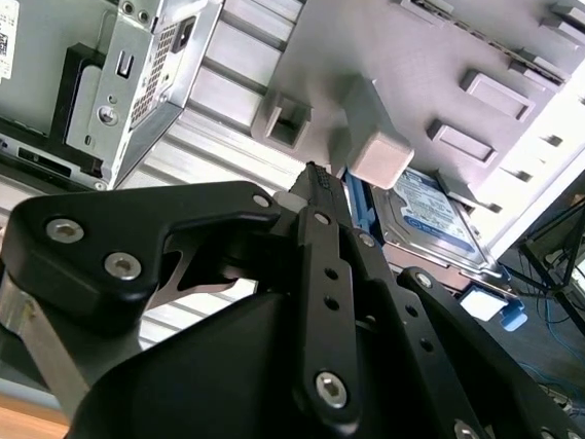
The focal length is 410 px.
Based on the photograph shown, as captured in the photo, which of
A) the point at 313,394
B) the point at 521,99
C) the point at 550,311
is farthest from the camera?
the point at 550,311

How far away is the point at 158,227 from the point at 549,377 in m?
2.152

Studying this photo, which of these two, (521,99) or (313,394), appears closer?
(313,394)

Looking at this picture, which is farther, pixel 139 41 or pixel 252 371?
pixel 139 41

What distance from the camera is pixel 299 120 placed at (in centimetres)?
33.7

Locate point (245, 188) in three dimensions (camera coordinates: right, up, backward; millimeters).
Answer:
(-14, 9, -117)

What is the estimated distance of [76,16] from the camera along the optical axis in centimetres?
17.7

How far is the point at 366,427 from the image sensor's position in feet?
0.223

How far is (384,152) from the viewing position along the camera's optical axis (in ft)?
0.723

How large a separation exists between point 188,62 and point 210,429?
320mm

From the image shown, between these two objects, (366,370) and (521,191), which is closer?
(366,370)

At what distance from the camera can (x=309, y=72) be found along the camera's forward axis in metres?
0.334

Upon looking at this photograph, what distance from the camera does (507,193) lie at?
0.394 meters

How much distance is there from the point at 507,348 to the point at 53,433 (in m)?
1.624

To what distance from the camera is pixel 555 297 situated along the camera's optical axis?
1.089 m

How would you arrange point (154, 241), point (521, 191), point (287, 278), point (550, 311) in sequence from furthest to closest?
point (550, 311), point (521, 191), point (287, 278), point (154, 241)

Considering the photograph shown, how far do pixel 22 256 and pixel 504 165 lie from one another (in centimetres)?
39.8

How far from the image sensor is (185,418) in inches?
2.24

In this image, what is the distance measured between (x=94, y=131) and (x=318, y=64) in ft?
0.653

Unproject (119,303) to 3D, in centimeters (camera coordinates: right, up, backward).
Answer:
(-2.9, -1.4, -6.8)

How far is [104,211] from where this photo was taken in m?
0.083

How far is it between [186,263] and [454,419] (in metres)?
0.066

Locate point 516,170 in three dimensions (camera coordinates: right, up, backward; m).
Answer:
(0.210, 0.046, -0.381)
